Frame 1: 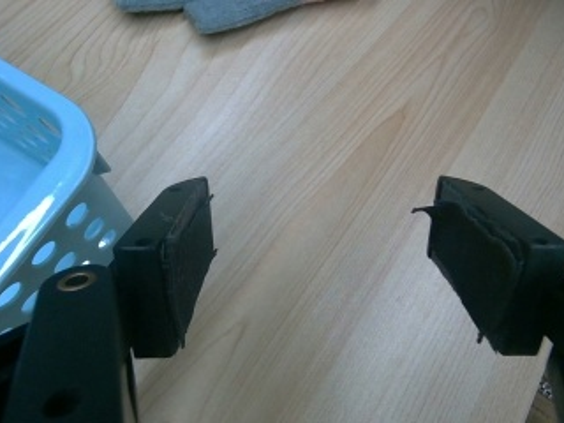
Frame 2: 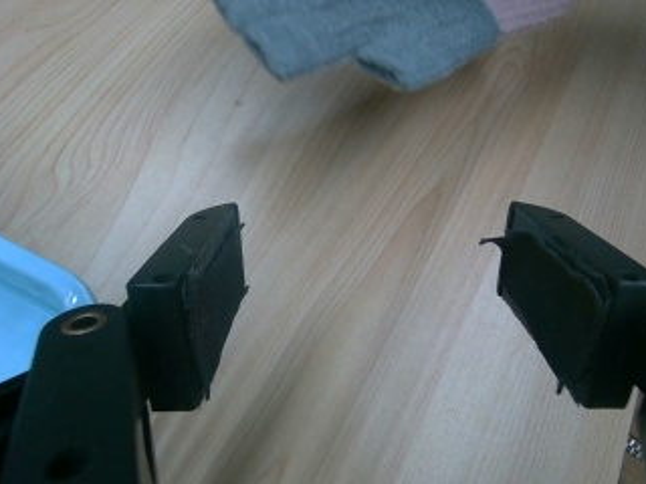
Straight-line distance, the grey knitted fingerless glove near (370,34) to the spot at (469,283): 12 centimeters.
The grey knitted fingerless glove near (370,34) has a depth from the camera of 17 centimeters.
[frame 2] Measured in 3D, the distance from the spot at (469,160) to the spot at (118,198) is 18 centimeters.
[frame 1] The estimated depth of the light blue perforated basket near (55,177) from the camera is 10 centimeters.
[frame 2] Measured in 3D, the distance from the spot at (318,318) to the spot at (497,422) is 9 centimeters.
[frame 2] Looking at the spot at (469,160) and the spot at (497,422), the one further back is the spot at (469,160).
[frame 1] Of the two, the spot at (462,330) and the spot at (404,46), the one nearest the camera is the spot at (462,330).
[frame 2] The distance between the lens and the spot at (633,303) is 7 centimeters.
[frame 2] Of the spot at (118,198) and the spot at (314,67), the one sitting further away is the spot at (118,198).
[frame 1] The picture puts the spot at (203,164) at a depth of 19 centimeters.
